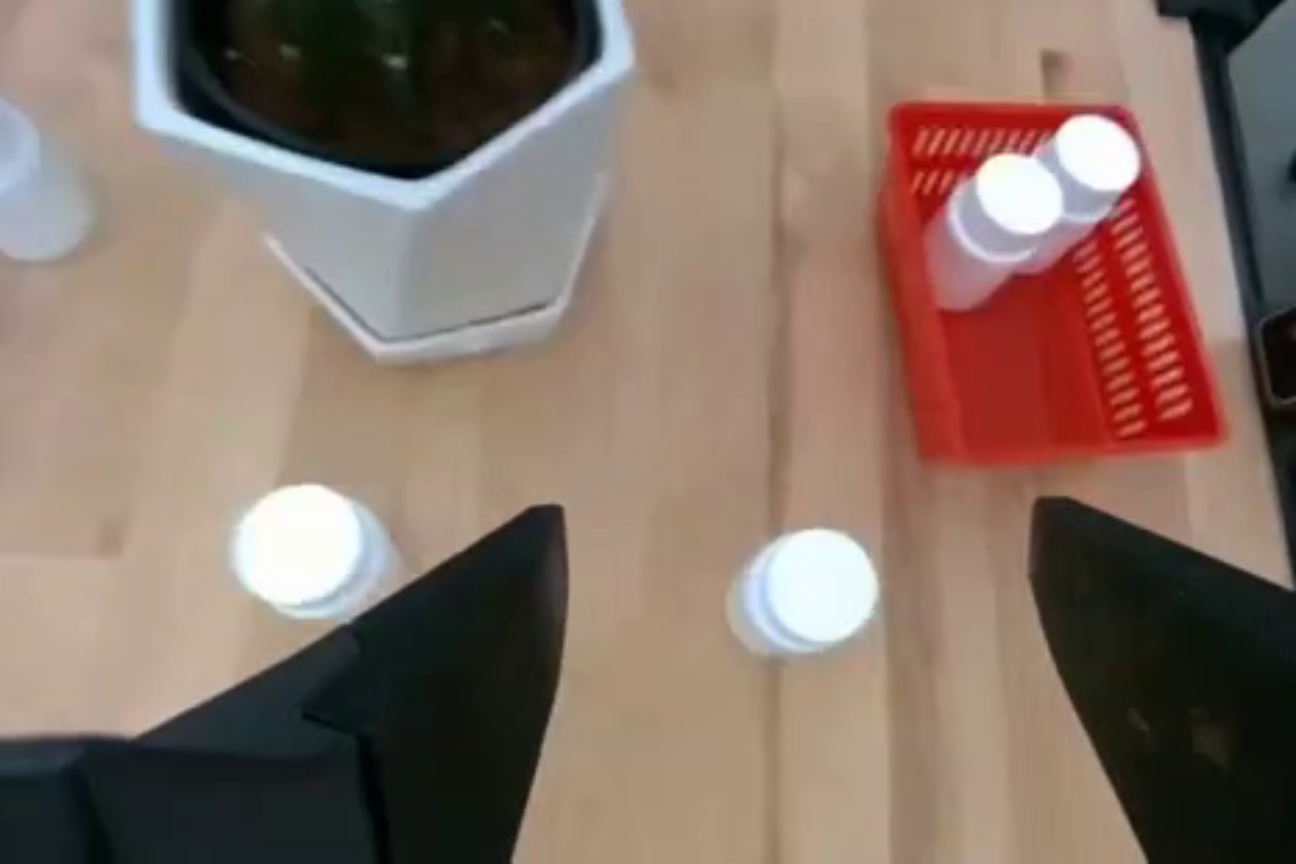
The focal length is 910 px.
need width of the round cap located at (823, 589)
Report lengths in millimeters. about 36 millimetres
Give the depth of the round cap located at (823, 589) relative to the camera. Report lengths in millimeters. about 282 millimetres
